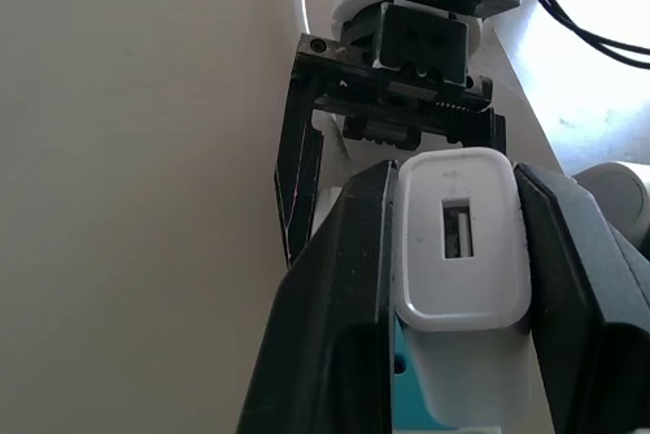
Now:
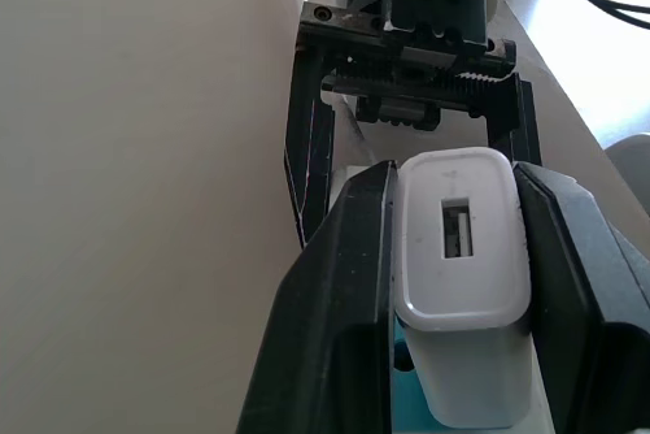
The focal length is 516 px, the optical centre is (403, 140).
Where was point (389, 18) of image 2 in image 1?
[378, 57]
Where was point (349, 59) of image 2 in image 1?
[341, 82]
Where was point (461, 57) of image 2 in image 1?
[441, 94]
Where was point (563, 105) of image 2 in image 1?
[539, 137]
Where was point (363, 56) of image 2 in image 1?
[353, 82]
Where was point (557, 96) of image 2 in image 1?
[533, 128]
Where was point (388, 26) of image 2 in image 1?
[377, 64]
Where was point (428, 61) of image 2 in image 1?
[415, 96]
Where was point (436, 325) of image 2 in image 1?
moved
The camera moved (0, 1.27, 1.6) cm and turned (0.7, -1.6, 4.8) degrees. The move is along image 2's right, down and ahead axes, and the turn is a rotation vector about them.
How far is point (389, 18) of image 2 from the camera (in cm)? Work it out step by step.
Match in image 1: (378, 57)
Lens distortion: small
With the camera's turn undone = (378, 57) rotated by (-0.7, 1.6, -4.8) degrees = (386, 65)
Parallax in y = 65 - 18 = 47 px
Pixels from centre = 65 - 140 = -75 px
Depth = (focal length · move down - pixels from centre · move ahead) / parallax = (516 · 1.27 - (-75) · 1.6) / 47 = (655.32 - (-120)) / 47 = 775.32 / 47 = 16.5 cm
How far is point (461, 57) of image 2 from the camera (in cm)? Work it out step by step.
Match in image 1: (441, 94)
Lens distortion: small
With the camera's turn undone = (441, 94) rotated by (-0.7, 1.6, -4.8) degrees = (452, 97)
Parallax in y = 97 - 57 = 40 px
Pixels from centre = 97 - 140 = -43 px
Depth = (focal length · move down - pixels from centre · move ahead) / parallax = (516 · 1.27 - (-43) · 1.6) / 40 = (655.32 - (-68.8)) / 40 = 724.12 / 40 = 18.1 cm
